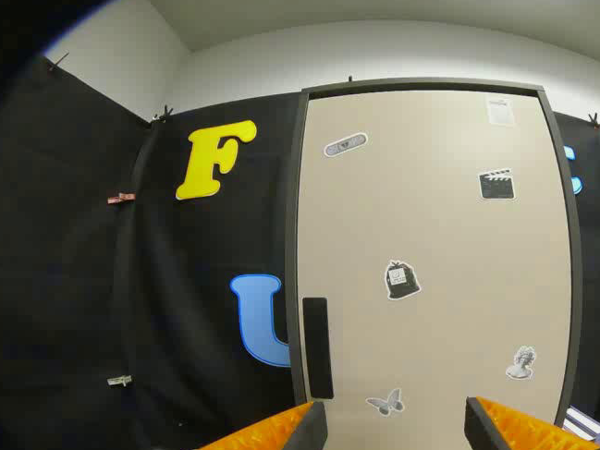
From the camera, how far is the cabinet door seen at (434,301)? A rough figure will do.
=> approximately 31 centimeters
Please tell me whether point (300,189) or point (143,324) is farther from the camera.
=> point (143,324)
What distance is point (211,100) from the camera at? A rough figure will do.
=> approximately 115 centimeters
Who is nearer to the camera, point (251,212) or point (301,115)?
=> point (301,115)
